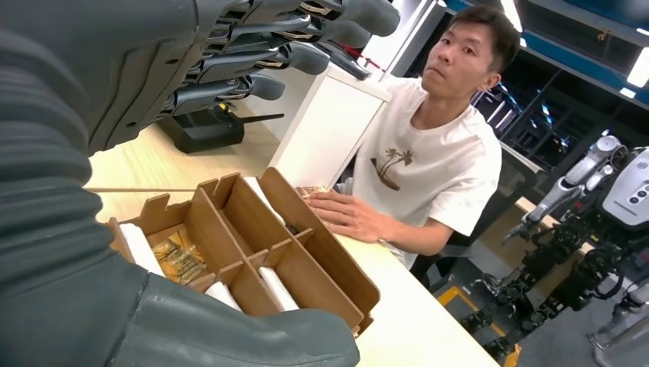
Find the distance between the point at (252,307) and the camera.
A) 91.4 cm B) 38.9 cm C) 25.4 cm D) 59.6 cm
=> C
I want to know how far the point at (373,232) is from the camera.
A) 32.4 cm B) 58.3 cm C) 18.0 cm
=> B
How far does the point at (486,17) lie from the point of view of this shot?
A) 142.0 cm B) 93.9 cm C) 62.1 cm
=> C
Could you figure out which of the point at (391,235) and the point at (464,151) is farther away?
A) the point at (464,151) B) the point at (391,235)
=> A
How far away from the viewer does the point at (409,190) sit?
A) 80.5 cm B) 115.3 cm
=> A
